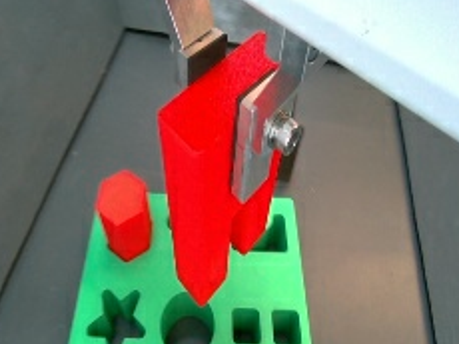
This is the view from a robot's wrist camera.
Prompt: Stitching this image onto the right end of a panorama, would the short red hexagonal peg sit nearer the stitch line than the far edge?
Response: yes

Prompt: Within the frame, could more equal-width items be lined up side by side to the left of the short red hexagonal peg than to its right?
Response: no

